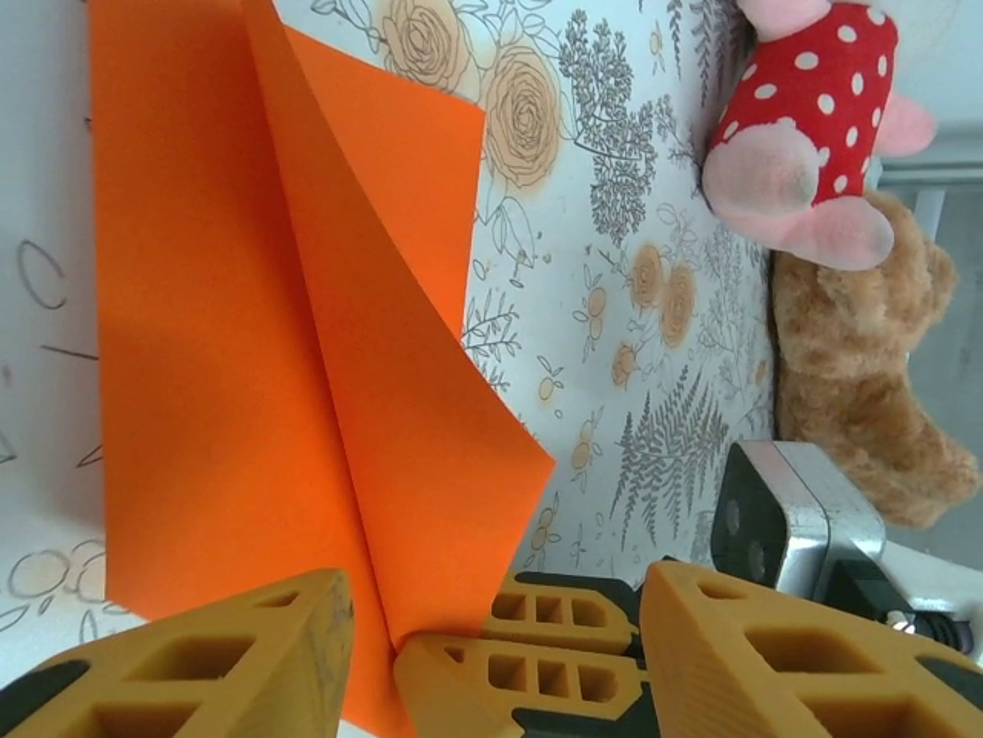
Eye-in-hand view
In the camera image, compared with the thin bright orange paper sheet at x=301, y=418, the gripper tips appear lower.
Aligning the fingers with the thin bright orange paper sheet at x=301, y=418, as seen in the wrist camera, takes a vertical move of 8 mm up.
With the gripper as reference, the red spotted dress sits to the right.
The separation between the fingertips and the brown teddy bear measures 342 mm.
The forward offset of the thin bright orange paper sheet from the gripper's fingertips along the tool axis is 40 mm.
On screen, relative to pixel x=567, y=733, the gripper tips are higher.
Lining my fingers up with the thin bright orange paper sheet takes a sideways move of 41 mm left.
